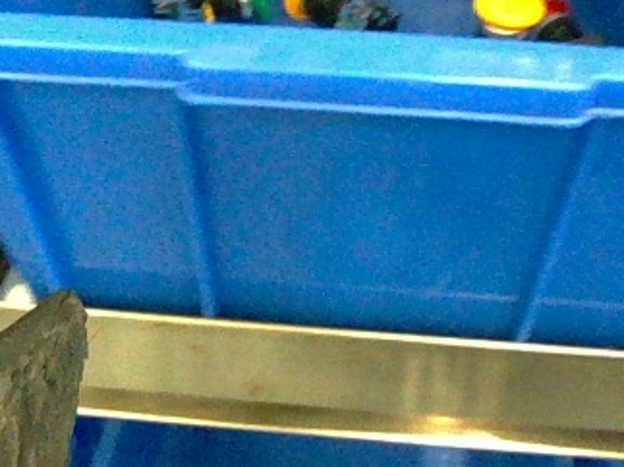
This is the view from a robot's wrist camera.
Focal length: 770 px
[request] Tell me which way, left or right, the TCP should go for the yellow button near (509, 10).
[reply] Right, no doubt.
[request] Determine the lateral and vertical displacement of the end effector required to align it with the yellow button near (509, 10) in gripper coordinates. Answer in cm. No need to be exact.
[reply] It's 11cm to the right and 10cm down in the gripper's frame.
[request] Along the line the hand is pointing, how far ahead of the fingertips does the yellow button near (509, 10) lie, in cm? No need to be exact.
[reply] 39cm in the pointing direction.
